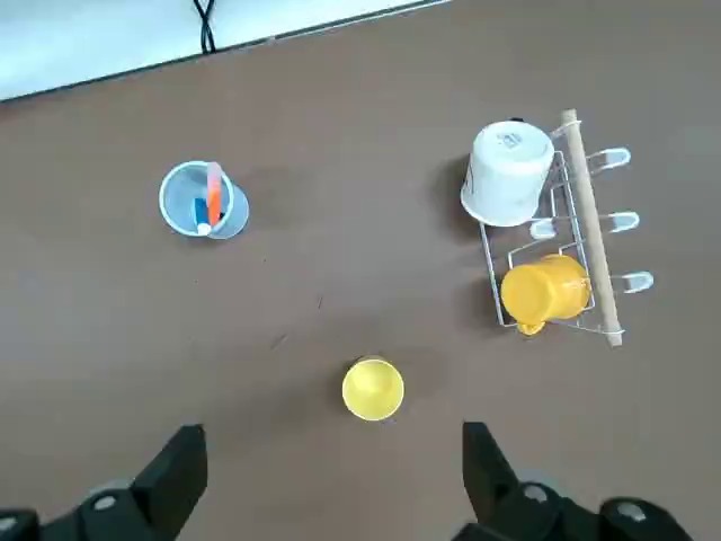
If sunlight bounced off a mirror at the white mug seen at [507, 173] and landed on the yellow cup, which way in the frame would the reflected light travel, left or right?
(A) right
(B) left
B
Suppose the picture is reflected across a vertical line. Would the white mug seen at [507, 173] then sit to the right or left of the yellow cup?
(A) right
(B) left
B
Trimming the image upward from its lower edge, which of the white mug seen at [507, 173] or the yellow cup is the first to be trimmed off?
(A) the yellow cup
(B) the white mug
A
